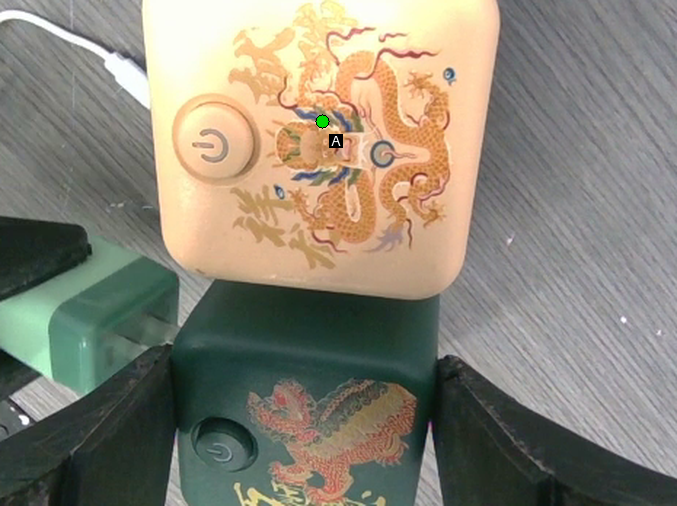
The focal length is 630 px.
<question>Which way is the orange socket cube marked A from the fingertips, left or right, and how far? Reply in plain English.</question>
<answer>0.3 centimeters to the right, approximately.</answer>
